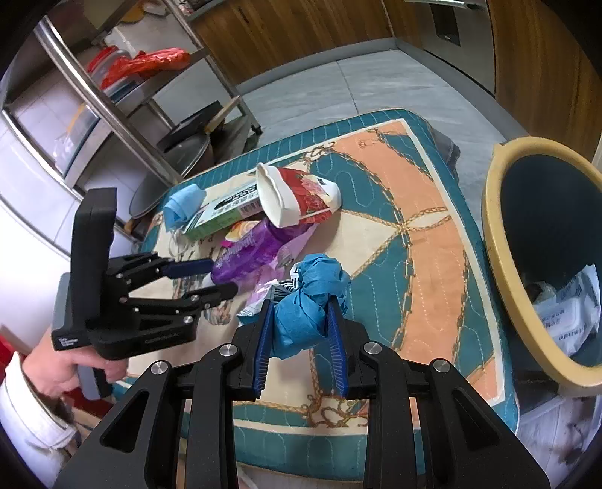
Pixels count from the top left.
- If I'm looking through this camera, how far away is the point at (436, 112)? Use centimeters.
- About 58.0 cm.
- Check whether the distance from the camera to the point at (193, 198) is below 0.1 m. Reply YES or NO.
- NO.
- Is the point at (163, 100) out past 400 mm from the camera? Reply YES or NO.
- YES.
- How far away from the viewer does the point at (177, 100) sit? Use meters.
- About 0.859 m.
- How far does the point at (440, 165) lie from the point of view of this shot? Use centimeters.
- About 20.6 cm.
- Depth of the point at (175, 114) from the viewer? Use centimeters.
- About 85.0 cm.
